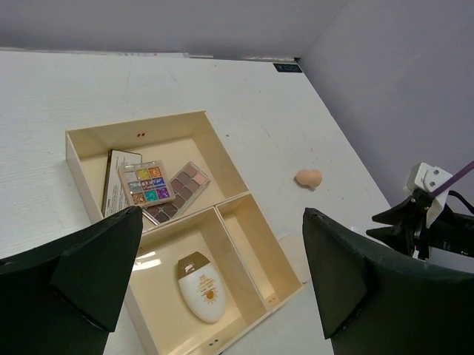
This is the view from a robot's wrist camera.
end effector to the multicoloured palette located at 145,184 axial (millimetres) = 195
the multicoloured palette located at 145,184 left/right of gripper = left
